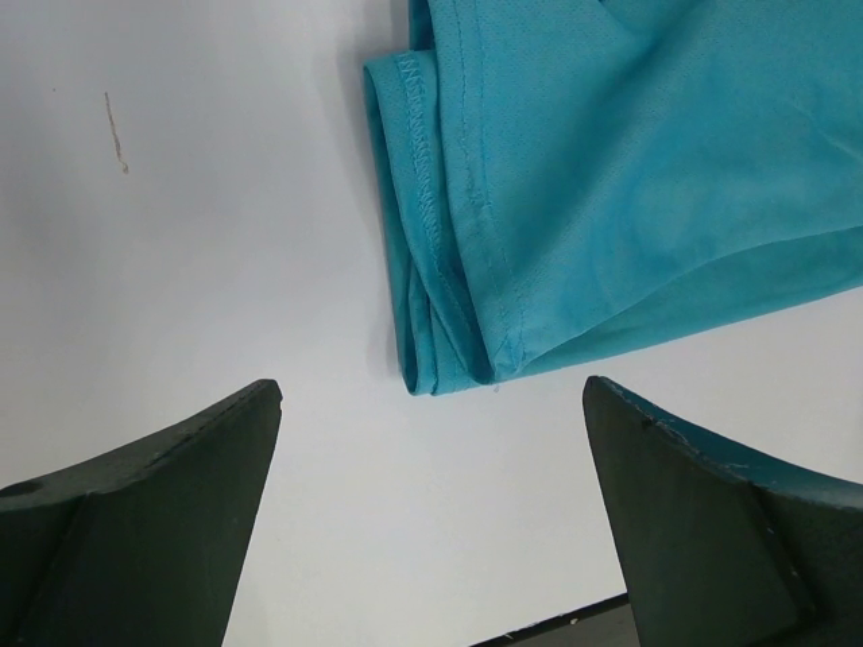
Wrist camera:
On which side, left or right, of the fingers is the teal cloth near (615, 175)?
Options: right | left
right
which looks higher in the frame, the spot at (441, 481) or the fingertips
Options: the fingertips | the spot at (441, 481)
the fingertips
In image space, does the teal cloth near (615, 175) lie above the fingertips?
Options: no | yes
yes
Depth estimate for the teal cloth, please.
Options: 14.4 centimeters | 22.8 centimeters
22.8 centimeters
